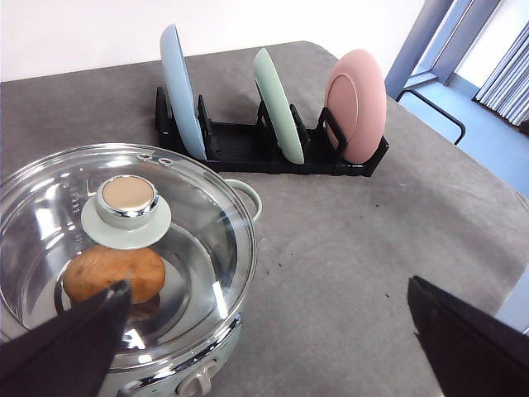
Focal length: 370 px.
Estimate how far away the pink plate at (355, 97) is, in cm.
64.2
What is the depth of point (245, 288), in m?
0.343
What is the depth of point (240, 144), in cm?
69.8
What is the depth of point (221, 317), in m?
0.325
